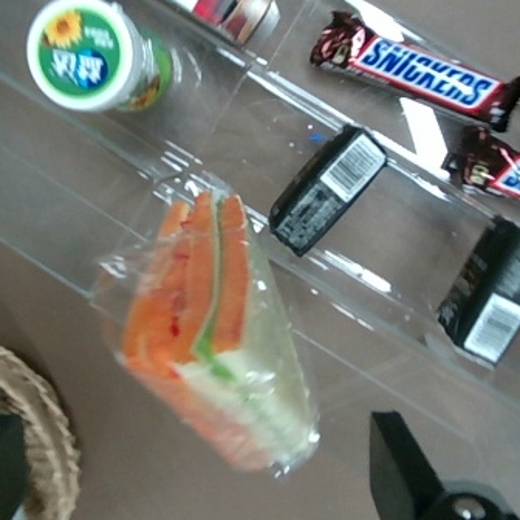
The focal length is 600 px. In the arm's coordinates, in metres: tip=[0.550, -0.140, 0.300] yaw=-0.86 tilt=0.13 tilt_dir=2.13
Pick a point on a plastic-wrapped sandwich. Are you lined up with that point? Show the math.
Plastic-wrapped sandwich: at (208, 333)
Going straight down, the gripper lands at: (232, 351)
Offset right in the image ~ -0.009 m
Offset up in the image ~ 0.005 m
Image right, in the arm's axes = (cos(yaw), sin(yaw)) = (cos(-0.86), sin(-0.86)) = (0.652, -0.758)
Image up, in the arm's axes = (-sin(yaw), cos(yaw)) = (0.758, 0.652)
Move = offset right * image right + offset up * image up = -0.009 * (0.652, -0.758) + 0.005 * (0.758, 0.652) = (-0.002, 0.010) m
New position = tip + move = (0.550, -0.140) + (-0.002, 0.010) = (0.548, -0.130) m
Length of the move = sqrt((-0.002)**2 + 0.010**2) = 0.010 m
Lined up (within 0.02 m)? 0.010 < 0.02, so yes
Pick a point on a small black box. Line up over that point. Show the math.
Small black box: at (509, 266)
Going straight down, the gripper lands at: (232, 351)
Offset right in the image ~ 0.126 m
Offset up in the image ~ 0.006 m
Image right, in the arm's axes = (cos(yaw), sin(yaw)) = (cos(-0.86), sin(-0.86)) = (0.652, -0.758)
Image up, in the arm's axes = (-sin(yaw), cos(yaw)) = (0.758, 0.652)
Move = offset right * image right + offset up * image up = 0.126 * (0.652, -0.758) + 0.006 * (0.758, 0.652) = (0.087, -0.092) m
New position = tip + move = (0.550, -0.140) + (0.087, -0.092) = (0.637, -0.232) m
Length of the move = sqrt(0.087**2 + (-0.092)**2) = 0.127 m
Lined up to begin with (within 0.02 m)? 0.127 >= 0.02, so no
